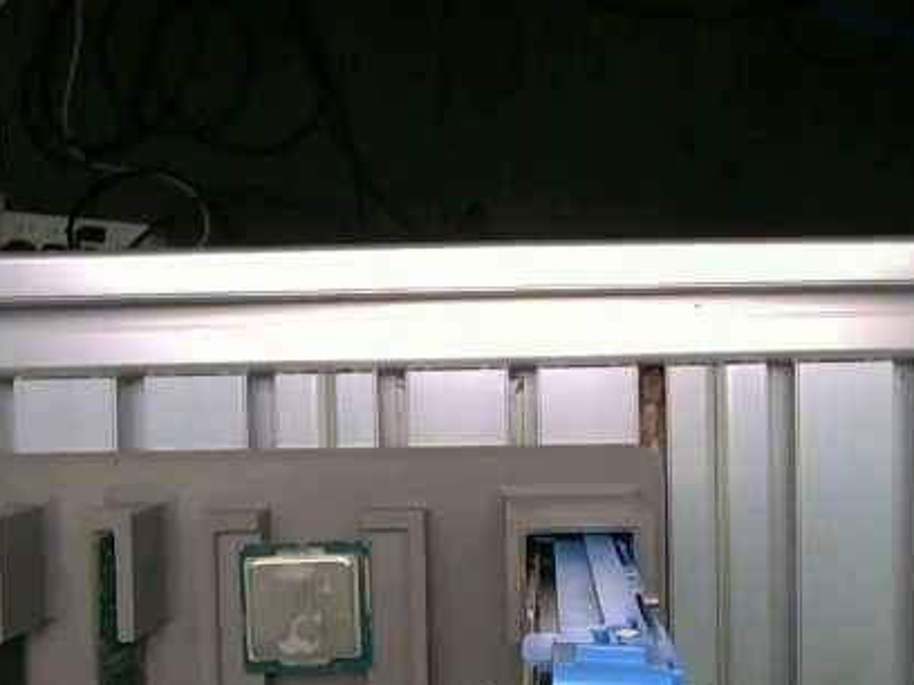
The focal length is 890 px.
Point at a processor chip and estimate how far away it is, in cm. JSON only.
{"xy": [305, 589], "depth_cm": 25.0}
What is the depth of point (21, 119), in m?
1.08
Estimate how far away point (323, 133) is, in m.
1.09
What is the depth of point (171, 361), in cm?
26.9
